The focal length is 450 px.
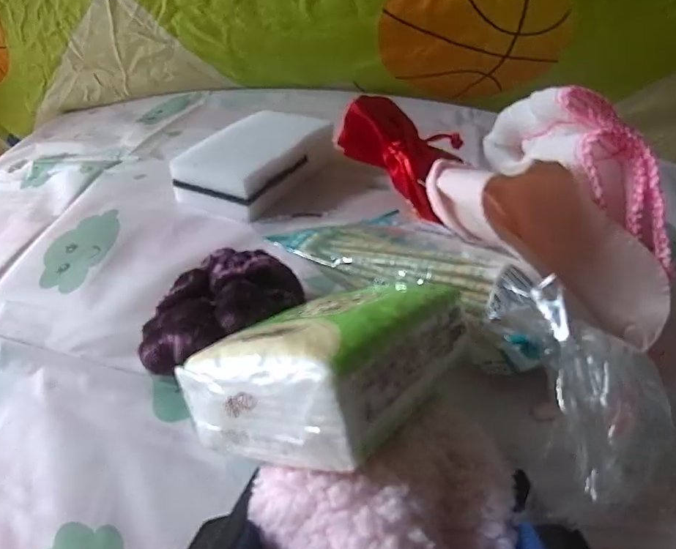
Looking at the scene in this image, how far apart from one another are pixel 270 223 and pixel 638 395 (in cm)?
18.2

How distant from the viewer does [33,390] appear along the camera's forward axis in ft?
0.48

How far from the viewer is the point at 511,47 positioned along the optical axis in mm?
314

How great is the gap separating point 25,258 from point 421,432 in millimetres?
240

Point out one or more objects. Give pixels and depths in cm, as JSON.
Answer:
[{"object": "striped packet", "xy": [424, 262], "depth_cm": 15.1}, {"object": "white sponge", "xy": [247, 163], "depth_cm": 22.8}, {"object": "green-and-white tissue pack", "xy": [320, 370], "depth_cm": 8.0}, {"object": "red pouch", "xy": [387, 145], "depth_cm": 20.6}, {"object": "purple scrunchie", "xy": [219, 304], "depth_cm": 13.6}, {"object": "pink fluffy sock", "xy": [393, 525], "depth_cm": 7.7}]

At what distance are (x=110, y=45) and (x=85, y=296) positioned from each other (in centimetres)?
32.2

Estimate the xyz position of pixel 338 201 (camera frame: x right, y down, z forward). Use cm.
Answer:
(0.0, -4.0, 24.2)

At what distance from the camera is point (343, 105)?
1.213 ft

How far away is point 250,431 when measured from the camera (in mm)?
92

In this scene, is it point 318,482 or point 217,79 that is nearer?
point 318,482

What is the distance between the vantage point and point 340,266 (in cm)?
16.6

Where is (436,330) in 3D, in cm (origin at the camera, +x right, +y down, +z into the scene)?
(2.4, 1.4, 10.9)

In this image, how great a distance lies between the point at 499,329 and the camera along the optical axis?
0.406ft

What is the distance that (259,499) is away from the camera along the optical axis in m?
0.09

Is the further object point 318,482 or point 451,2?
point 451,2

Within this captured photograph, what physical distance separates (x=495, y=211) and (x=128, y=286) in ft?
0.52

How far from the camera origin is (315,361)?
81 mm

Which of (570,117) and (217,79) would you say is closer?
(570,117)
